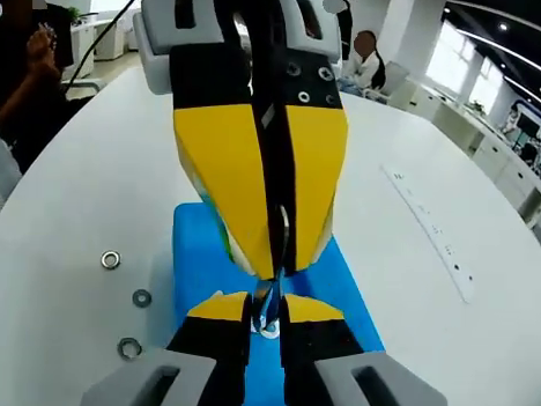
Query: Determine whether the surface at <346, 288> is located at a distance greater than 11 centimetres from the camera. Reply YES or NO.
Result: YES
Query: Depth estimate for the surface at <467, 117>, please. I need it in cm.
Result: about 211.6 centimetres
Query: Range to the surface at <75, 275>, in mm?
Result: about 155 millimetres
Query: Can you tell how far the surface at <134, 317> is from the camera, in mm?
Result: about 153 millimetres
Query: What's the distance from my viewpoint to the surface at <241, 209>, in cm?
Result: about 6.0 centimetres
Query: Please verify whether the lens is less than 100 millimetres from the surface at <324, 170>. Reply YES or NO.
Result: YES
